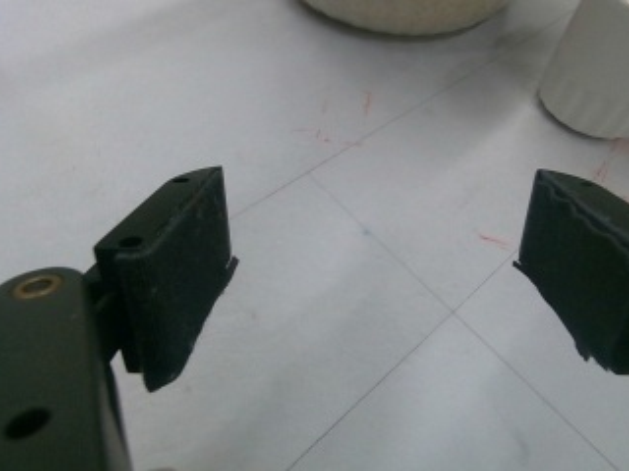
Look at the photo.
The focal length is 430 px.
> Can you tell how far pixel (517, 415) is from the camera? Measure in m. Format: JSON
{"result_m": 0.147}
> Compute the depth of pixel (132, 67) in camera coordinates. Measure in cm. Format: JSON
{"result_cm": 24.3}
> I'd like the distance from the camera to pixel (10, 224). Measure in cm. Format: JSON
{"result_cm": 18.5}
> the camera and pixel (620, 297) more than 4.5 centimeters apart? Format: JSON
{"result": true}
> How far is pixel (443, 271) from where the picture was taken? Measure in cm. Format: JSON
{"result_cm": 17.8}
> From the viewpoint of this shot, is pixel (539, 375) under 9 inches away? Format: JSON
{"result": true}
